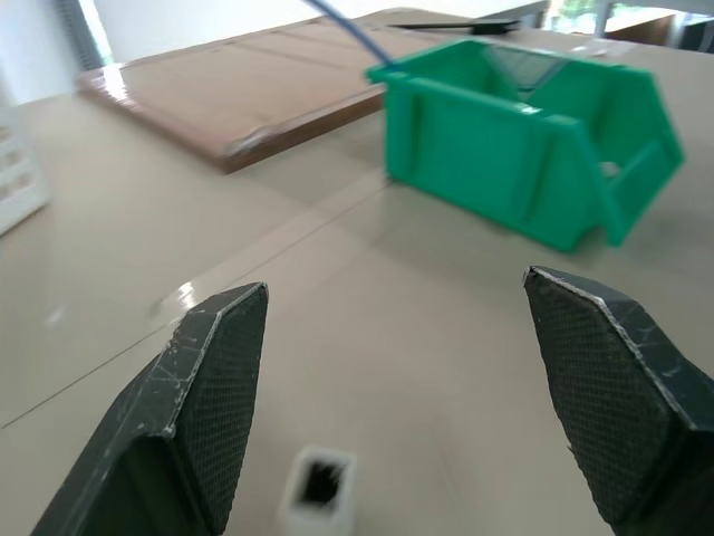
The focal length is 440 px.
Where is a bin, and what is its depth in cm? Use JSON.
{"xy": [556, 145], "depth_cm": 22.0}
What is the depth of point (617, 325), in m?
0.069
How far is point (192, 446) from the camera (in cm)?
6.1
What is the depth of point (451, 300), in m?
0.221
